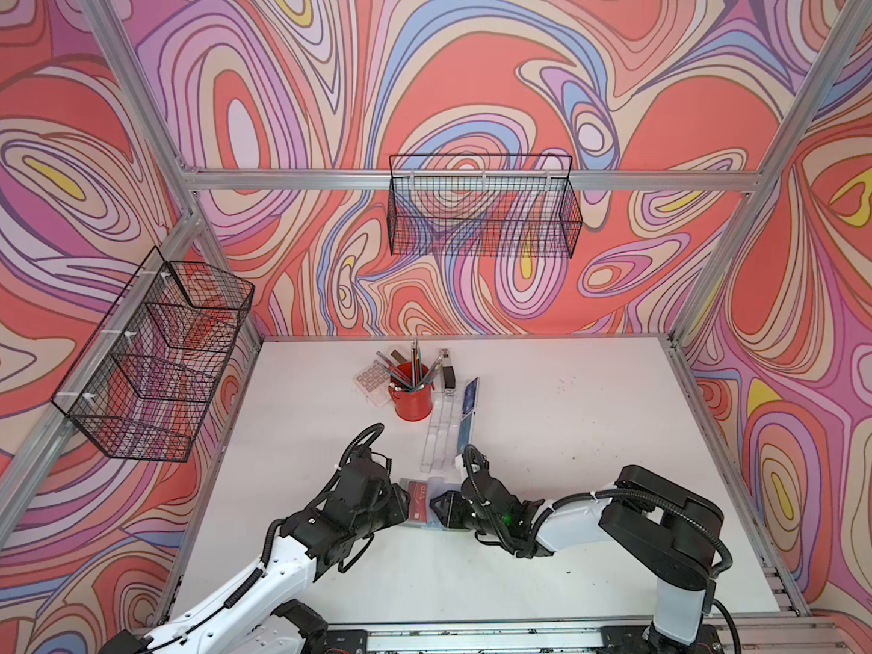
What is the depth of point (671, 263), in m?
1.119
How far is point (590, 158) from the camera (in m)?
0.929
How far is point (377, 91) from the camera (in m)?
0.831
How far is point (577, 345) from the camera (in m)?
1.254
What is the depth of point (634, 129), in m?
0.888
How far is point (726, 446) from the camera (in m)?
1.076
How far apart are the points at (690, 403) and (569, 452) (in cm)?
37.5
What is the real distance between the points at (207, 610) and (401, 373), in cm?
63.8
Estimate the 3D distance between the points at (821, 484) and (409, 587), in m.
0.770
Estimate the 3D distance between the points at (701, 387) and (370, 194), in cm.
98.0
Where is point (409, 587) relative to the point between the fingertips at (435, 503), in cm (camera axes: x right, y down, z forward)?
-4.5, 13.2, -8.8
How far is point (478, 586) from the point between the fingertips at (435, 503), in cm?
17.7
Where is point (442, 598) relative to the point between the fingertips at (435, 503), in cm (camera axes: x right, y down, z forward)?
1.6, 14.7, -10.0
